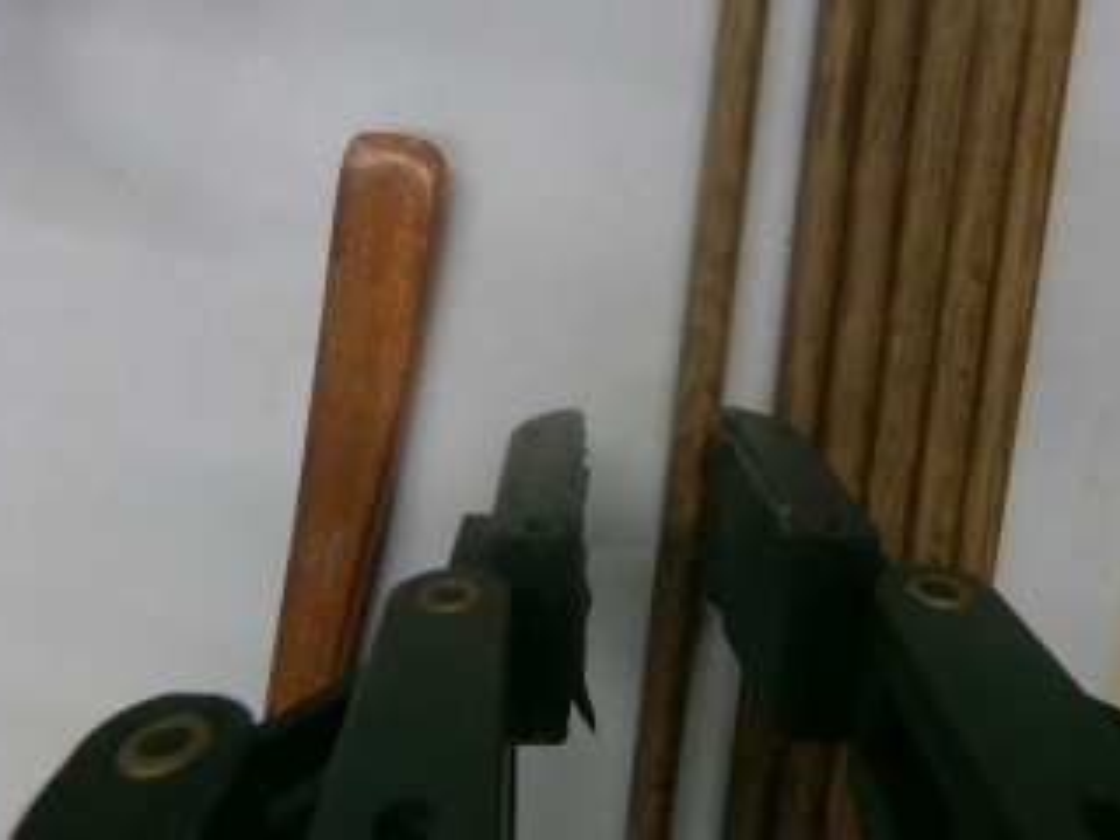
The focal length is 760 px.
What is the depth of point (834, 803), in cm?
10.8
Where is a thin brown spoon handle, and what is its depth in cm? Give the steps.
Pixel: (393, 169)
Opposite edges: (310, 420), (396, 435)
Size in pixels = √((396 − 310)² + (435 − 420)²) = 87 px
Actual size ≈ 1.3 cm
Depth = focal length × actual size / size in pixels = 760 × 1.3 / 87 = 11.4 cm
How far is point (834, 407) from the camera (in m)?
0.110
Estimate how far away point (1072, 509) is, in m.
0.111
